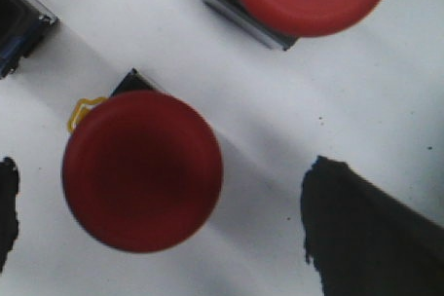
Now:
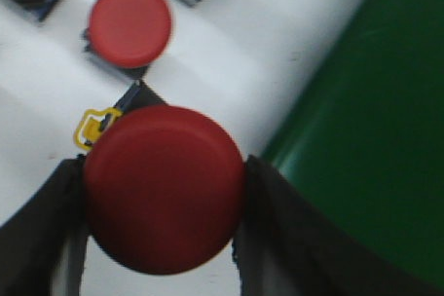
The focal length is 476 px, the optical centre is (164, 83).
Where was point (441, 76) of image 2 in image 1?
out of view
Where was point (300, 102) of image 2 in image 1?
out of view
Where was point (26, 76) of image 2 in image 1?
[114, 25]
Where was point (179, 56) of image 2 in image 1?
hidden
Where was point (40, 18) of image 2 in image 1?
out of view
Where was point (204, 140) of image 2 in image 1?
moved
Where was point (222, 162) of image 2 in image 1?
moved
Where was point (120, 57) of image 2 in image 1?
[286, 14]
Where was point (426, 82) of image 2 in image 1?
out of view
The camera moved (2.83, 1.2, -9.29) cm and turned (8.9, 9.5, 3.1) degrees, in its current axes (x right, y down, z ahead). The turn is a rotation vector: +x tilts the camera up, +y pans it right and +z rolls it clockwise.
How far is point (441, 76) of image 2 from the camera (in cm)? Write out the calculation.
Match in image 1: out of view, so can't triangulate
Depth by eye ≈ 23.2 cm
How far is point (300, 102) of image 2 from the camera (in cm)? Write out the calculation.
Match in image 1: out of view, so can't triangulate
Depth by eye ≈ 22.9 cm
